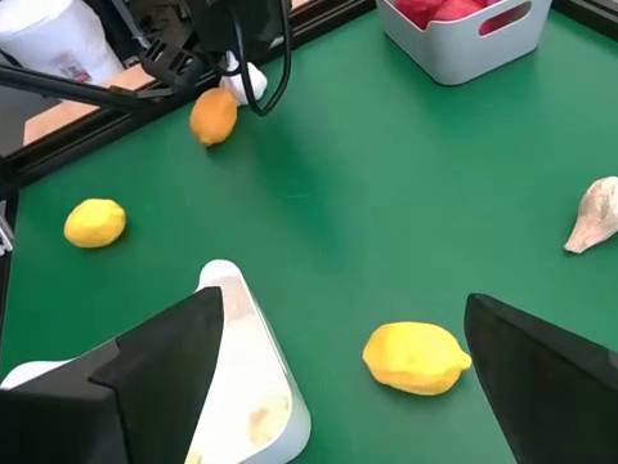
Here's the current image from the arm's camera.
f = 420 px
**Question:** Say the depth of the yellow lemon.
(1) 10.7 inches (2) 5.5 inches
**Answer:** (1)

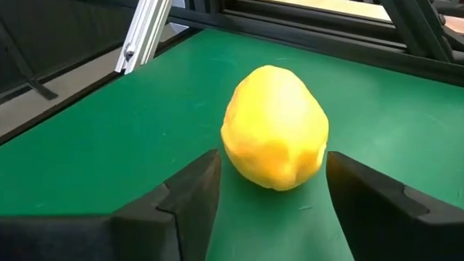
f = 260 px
**Question:** Say the depth of the yellow lemon.
(1) 6.8 inches (2) 1.6 inches (3) 2.6 inches (4) 4.2 inches
**Answer:** (4)

